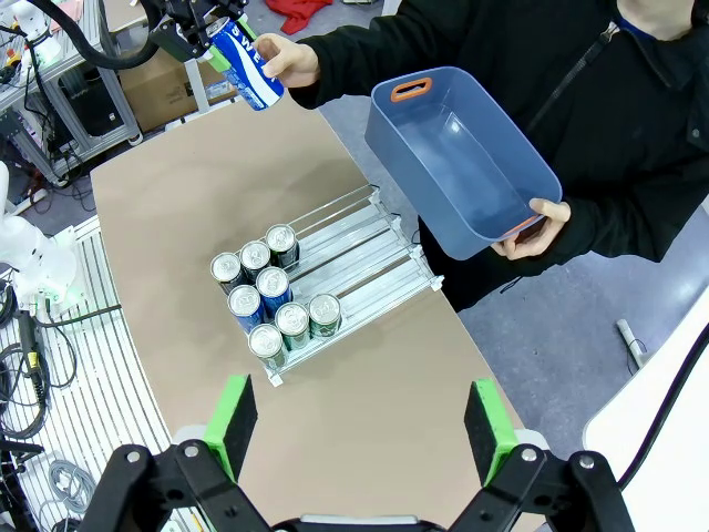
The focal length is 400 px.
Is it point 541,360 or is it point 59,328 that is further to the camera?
point 541,360

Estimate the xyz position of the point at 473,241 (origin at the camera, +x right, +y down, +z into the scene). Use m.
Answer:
(0.163, -0.050, 0.520)

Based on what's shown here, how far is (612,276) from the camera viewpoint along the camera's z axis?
6.192ft

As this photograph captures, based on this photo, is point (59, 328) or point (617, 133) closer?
point (617, 133)

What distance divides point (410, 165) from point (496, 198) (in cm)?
16.4

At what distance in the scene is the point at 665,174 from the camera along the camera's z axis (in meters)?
0.474

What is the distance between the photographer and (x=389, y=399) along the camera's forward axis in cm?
70.3

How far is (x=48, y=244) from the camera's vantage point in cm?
75.3

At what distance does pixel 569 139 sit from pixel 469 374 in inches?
18.27

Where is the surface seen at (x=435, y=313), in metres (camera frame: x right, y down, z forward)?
(0.163, 0.069, 0.769)

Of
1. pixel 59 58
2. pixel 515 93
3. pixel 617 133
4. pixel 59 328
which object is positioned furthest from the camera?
pixel 59 58

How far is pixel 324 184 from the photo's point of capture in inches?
33.69

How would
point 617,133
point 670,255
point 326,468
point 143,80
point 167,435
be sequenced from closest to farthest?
point 617,133 < point 326,468 < point 167,435 < point 143,80 < point 670,255

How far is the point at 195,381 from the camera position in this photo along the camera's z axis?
2.253ft

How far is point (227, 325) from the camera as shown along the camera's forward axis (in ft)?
2.395

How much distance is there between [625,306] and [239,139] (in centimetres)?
207.1

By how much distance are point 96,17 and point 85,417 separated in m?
1.738

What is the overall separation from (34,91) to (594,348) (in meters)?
2.945

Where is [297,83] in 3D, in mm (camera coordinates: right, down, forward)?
(-84, -295, 553)

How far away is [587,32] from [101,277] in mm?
1138

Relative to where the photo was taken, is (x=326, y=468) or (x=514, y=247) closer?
(x=514, y=247)

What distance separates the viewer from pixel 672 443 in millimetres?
697

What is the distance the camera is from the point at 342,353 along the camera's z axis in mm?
729
